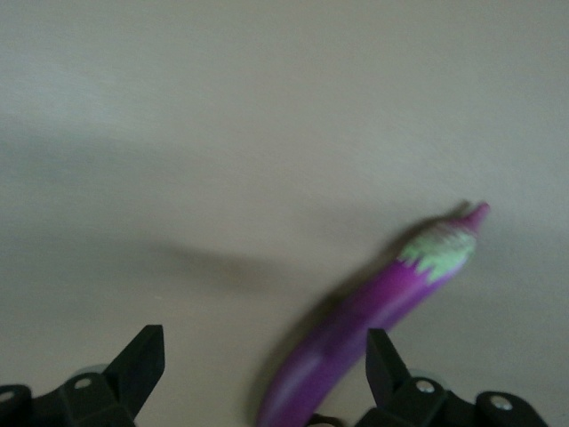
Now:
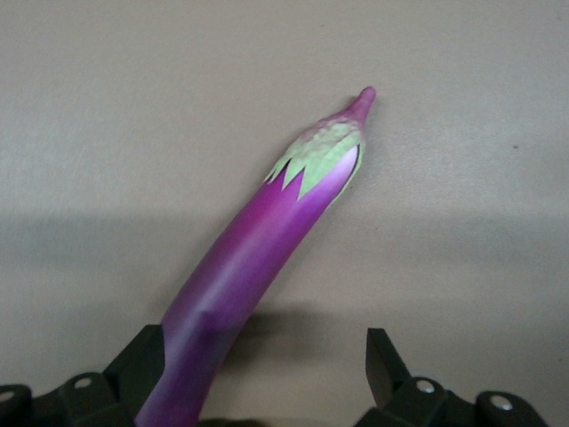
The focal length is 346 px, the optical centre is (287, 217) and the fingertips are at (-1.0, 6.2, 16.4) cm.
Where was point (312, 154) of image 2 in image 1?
[443, 255]
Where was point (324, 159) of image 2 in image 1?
[450, 260]
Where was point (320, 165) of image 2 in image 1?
[447, 265]
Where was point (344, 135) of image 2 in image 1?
[467, 244]
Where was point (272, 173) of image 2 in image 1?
[405, 256]
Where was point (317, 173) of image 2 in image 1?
[444, 269]
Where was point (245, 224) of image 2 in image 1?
[385, 294]
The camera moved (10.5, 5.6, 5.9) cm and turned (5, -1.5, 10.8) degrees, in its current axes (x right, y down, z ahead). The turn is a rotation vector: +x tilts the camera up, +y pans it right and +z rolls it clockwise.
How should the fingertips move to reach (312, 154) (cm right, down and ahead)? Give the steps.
Same point in image 1: (443, 255)
Lens distortion: small
Corrected for the turn = (443, 255) rotated by (-5, 1.5, -10.8) degrees = (463, 255)
Shift in x = 463 - 312 = 151 px
Pixels from centre = 463 - 287 = 176 px
Depth = (focal length × move right - pixels from centre × move ahead) / shift = (346 × 10.5 - 176 × 5.9) / 151 = (3633 - 1038.4) / 151 = 2594.6 / 151 = 17.2 cm
Right of the camera = (x - centre x) × depth / focal length = (312 - 287) × 17.2 / 346 = 1.2 cm
Down from the camera = (y - centre y) × depth / focal length = (154 - 217) × 17.2 / 346 = -3.1 cm
From the fingertips = (right, down, depth) - fingertips = (1.2, -3.1, 17.2) - (-1.0, 6.2, 16.4) = (2.2, -9.3, 0.8) cm
Between the fingers? no
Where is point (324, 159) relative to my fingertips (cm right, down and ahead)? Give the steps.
Same point in image 1: (450, 260)
Lens distortion: small
Corrected for the turn = (450, 260) rotated by (-5, 1.5, -10.8) degrees = (471, 258)
Shift in x = 471 - 324 = 147 px
Pixels from centre = 471 - 287 = 184 px
Depth = (focal length × move right - pixels from centre × move ahead) / shift = (346 × 10.5 - 184 × 5.9) / 147 = (3633 - 1085.6) / 147 = 2547.4 / 147 = 17.3 cm
Right of the camera = (x - centre x) × depth / focal length = (324 - 287) × 17.3 / 346 = 1.9 cm
Down from the camera = (y - centre y) × depth / focal length = (159 - 217) × 17.3 / 346 = -2.9 cm
From the fingertips = (right, down, depth) - fingertips = (1.9, -2.9, 17.3) - (-1.0, 6.2, 16.4) = (2.9, -9.1, 0.9) cm
Between the fingers? no
